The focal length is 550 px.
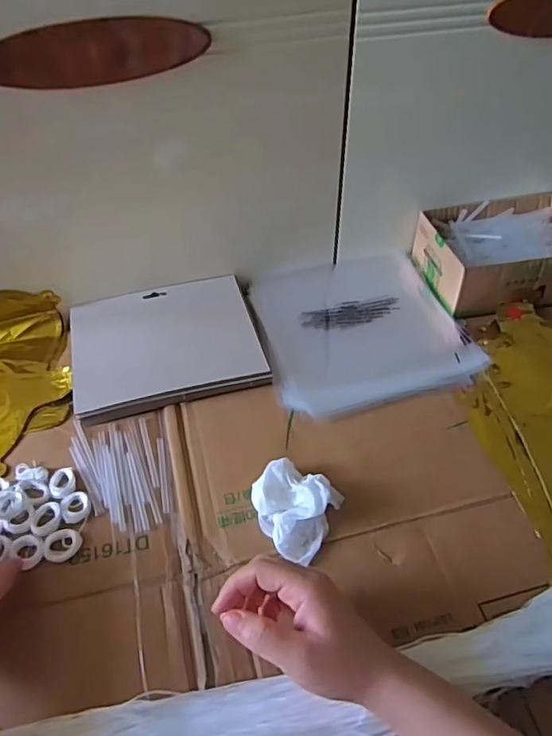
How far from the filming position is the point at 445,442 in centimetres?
52.6

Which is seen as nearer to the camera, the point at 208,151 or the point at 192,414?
the point at 192,414

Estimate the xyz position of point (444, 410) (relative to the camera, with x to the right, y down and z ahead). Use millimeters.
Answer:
(168, 43, 550)

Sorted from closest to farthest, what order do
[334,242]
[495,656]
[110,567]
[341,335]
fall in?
1. [495,656]
2. [110,567]
3. [341,335]
4. [334,242]

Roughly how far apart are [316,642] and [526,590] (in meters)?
0.204

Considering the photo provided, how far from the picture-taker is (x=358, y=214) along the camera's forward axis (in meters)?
0.694

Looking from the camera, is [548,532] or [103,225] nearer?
[548,532]

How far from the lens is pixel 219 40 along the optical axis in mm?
625

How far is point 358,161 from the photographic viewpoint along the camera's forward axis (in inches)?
26.42

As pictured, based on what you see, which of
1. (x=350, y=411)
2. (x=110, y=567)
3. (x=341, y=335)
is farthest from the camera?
(x=341, y=335)

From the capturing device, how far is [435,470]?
506mm

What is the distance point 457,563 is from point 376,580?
68 mm

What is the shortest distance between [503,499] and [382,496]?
0.104 meters

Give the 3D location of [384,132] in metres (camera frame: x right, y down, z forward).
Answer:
(0.131, -0.284, 0.664)

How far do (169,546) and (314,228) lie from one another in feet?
1.412

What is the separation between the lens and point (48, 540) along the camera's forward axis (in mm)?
453

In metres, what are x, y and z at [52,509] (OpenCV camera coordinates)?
(-0.192, 0.121, 0.472)

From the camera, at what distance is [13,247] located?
62.1 cm

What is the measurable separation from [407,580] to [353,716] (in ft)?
0.357

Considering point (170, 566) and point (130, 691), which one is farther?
point (170, 566)

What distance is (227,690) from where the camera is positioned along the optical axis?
37.6 centimetres

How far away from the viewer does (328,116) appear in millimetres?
653

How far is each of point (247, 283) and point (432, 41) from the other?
349 millimetres
